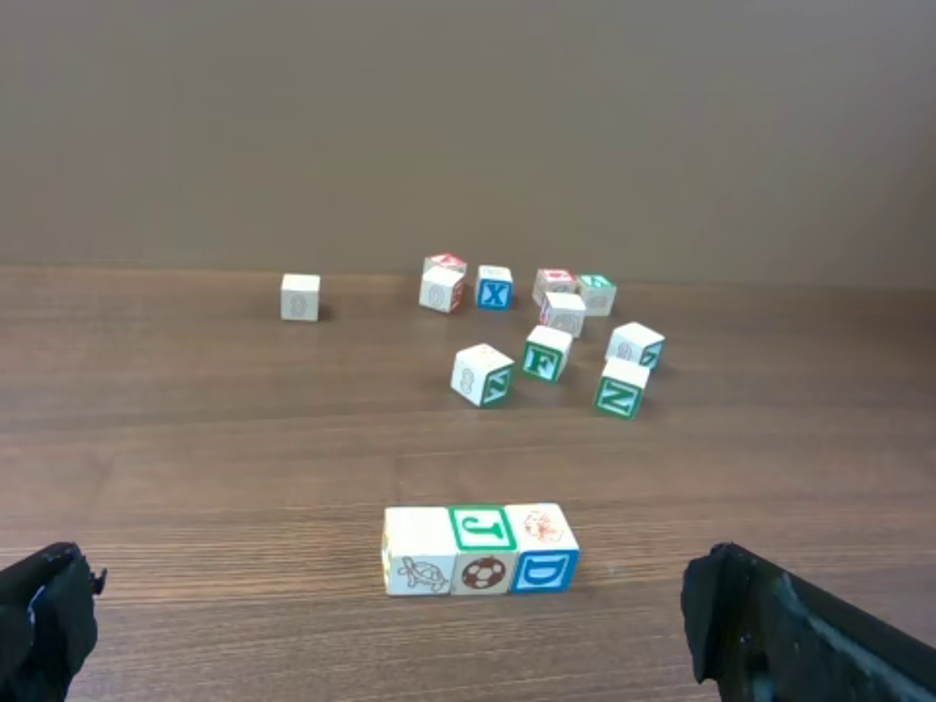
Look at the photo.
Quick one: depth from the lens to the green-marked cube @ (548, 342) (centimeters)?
48.3 cm
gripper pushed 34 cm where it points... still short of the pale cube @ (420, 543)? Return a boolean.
False
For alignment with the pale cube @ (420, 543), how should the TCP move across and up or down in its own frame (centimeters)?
Right 0.9 cm, down 13.9 cm
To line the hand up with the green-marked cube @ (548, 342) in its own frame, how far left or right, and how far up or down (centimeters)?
Right 11.1 cm, down 13.3 cm
